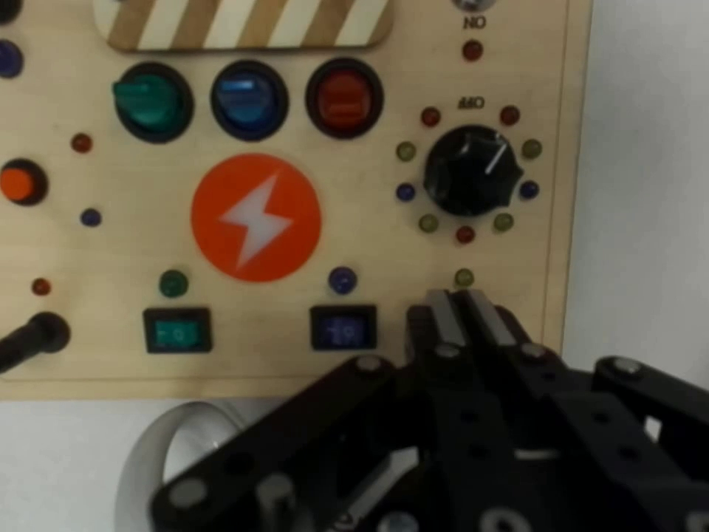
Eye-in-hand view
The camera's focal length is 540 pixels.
What's the distance between point x=385, y=159 and the black dial located at x=469, y=177? Reply in plain English. My estimate is 2.7cm.
Check whether the distance from the camera to the black dial located at x=469, y=177 is below 30cm. yes
Depth to point x=701, y=131, please. Reply in plain English. Its depth is about 18.3cm.
In this image, which is closer: point x=396, y=224 or point x=694, y=488? Reply in plain English. Going with point x=694, y=488.
Say the depth of point x=103, y=224. Reply in plain English. Roughly 17.2cm from the viewpoint.
From where this photo was taken, how far away is point x=385, y=159? Reply in plain English. Somewhere near 16.2cm.
Depth estimate for point x=476, y=214, please. Reply in plain English. It's roughly 15.7cm from the lens.
